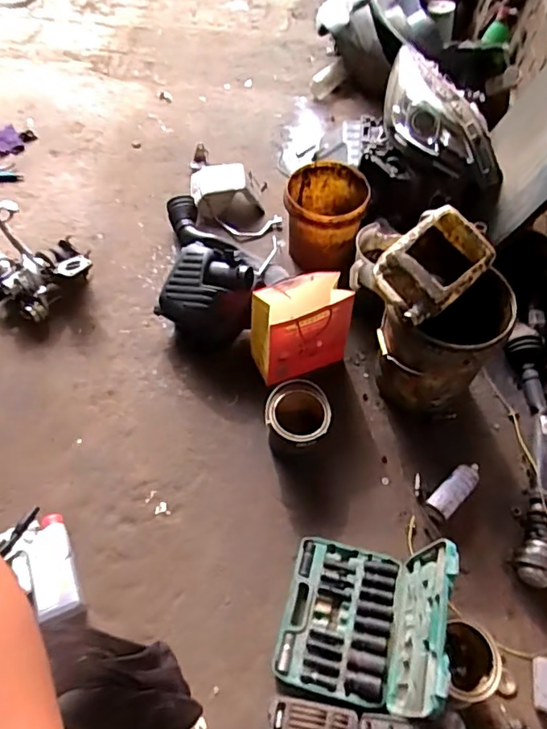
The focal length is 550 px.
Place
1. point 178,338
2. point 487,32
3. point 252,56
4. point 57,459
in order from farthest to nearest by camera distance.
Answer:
1. point 252,56
2. point 487,32
3. point 178,338
4. point 57,459

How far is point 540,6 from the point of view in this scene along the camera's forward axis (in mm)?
2117

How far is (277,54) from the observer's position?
2572mm

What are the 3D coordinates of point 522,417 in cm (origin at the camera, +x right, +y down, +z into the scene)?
(71.2, 15.1, 156.4)

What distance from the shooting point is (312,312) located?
1420mm

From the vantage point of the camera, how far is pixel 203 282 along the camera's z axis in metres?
1.574

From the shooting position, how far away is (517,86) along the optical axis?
2055mm

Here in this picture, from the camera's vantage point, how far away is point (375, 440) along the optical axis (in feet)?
5.033

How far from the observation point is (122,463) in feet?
4.928

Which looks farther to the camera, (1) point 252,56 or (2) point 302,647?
(1) point 252,56

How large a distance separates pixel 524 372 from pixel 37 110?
6.985ft

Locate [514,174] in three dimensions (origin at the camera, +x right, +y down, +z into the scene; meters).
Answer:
(0.754, -0.595, 1.710)

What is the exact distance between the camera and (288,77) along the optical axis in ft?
7.946

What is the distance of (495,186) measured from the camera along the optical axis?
168.2 cm

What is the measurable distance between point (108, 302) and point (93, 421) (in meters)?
0.473

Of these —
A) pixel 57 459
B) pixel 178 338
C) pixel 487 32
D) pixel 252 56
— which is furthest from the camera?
pixel 252 56

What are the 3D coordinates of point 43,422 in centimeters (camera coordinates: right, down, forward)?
(-64.2, 16.3, 152.9)

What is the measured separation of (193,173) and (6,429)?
113.1cm

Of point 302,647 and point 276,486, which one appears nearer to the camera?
point 302,647

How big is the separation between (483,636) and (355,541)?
0.344 metres

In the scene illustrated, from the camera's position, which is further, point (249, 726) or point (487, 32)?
point (487, 32)

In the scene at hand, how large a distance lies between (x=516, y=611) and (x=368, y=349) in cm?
81.2

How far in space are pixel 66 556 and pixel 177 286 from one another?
2.521ft
